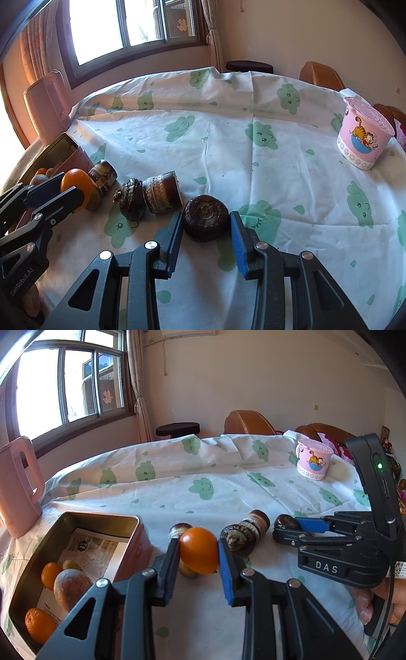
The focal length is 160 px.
### Check whether the surface at 120,427 lies at a greater depth than the open tin at 101,519.
A) No
B) Yes
B) Yes

### how far away is the surface at 223,443 from the camera in this shot
A) 148.1 inches
B) 30.9 inches
C) 67.6 inches
D) 14.1 inches
D) 14.1 inches

### How much distance separates the camera from the surface at 242,554?
A) 6.1 inches
B) 2.9 inches
A) 6.1 inches

### Can you tell how far the surface at 213,613 is from the camera?
A) 4.6 inches
B) 2.6 inches
C) 8.1 inches
A) 4.6 inches

### How far does the surface at 173,438 lie from the point of view of this shot?
A) 73.6 inches
B) 148.4 inches
C) 104.5 inches
A) 73.6 inches

### What's the depth to the surface at 173,443?
A) 7.3 inches
B) 25.1 inches
C) 13.5 inches
D) 46.7 inches
C) 13.5 inches

### How far from the surface at 223,443 is the open tin at 101,519?
A) 12.3 inches
B) 24.9 inches
A) 12.3 inches

